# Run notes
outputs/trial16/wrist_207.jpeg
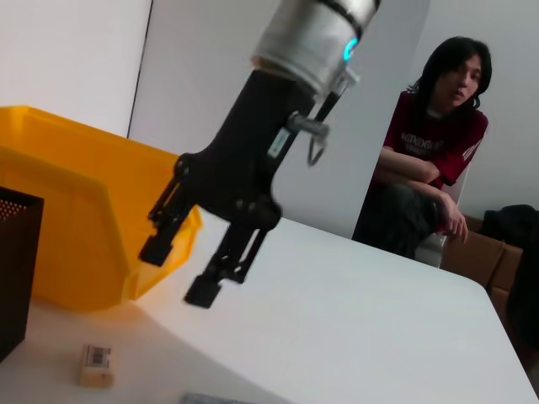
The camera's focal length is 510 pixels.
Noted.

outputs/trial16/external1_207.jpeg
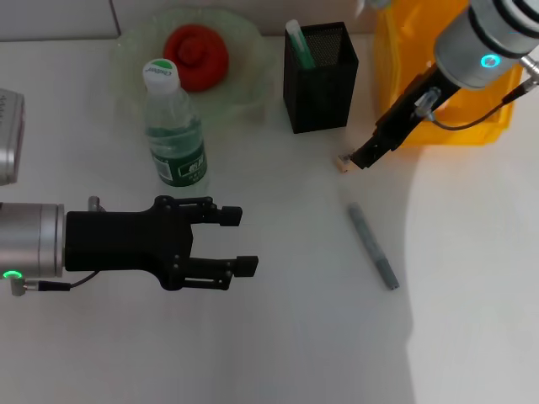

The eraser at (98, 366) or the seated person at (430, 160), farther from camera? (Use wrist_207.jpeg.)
the seated person
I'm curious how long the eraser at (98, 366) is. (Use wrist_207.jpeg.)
around 3.0cm
